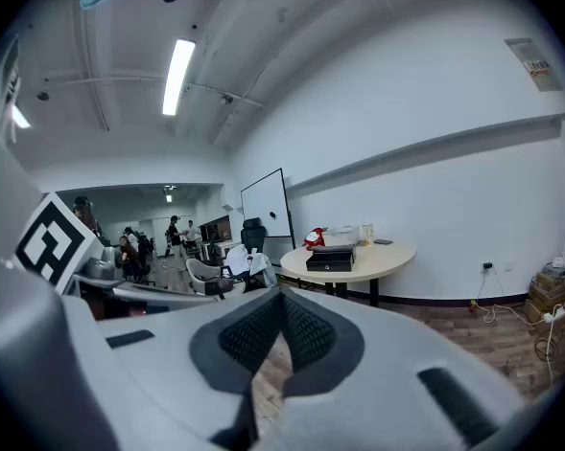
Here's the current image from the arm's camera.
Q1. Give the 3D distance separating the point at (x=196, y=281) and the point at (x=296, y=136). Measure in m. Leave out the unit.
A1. 1.942

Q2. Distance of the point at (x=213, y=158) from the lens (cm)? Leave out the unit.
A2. 298.1

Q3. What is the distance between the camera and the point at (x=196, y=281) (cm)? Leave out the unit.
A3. 110.3

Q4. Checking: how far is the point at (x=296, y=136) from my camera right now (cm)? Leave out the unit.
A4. 163.5

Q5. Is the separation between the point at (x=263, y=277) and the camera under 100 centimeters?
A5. No.

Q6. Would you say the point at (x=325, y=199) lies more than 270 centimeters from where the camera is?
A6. No.

